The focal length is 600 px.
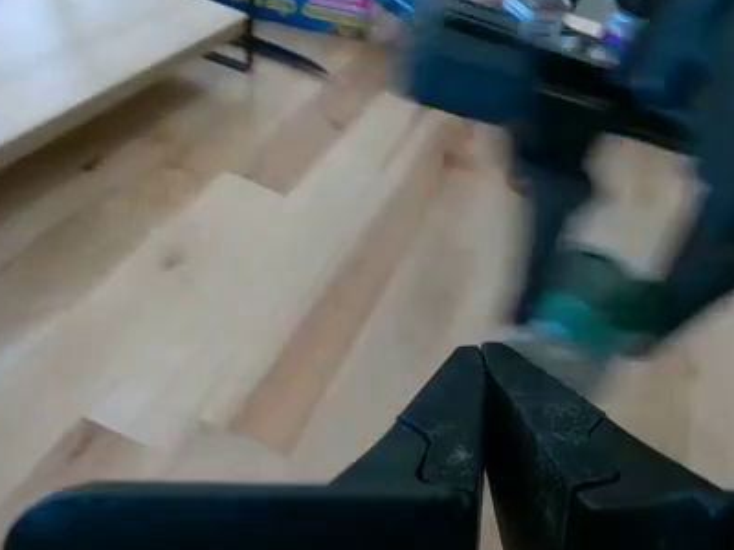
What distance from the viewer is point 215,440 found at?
26.5cm

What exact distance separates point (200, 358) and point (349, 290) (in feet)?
0.288

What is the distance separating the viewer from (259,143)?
16.69 inches

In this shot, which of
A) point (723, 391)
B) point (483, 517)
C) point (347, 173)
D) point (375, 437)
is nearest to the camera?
point (483, 517)

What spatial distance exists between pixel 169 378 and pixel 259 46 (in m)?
0.344

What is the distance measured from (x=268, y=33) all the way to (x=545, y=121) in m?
0.448

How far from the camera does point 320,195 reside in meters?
0.393

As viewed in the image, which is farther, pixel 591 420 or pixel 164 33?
pixel 164 33

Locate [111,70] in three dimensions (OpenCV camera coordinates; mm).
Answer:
(-158, -127, 380)

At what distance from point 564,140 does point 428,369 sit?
0.560 ft

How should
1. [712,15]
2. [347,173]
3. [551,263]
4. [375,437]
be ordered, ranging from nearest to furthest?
1. [712,15]
2. [551,263]
3. [375,437]
4. [347,173]

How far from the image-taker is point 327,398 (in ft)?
0.940

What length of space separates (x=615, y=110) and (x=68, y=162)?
1.106 feet

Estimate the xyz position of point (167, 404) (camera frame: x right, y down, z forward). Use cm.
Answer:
(-8.8, 5.8, 27.4)

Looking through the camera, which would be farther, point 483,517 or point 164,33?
point 164,33

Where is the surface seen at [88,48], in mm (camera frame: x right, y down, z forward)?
(-178, -146, 396)

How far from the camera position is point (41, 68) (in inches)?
14.65

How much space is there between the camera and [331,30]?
0.561 m

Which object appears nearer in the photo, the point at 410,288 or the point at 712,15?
the point at 712,15

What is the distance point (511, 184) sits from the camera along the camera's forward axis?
42.6 centimetres

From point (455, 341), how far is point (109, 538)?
0.291 metres

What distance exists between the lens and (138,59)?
1.300ft

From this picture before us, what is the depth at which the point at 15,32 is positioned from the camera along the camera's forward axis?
39.6 centimetres
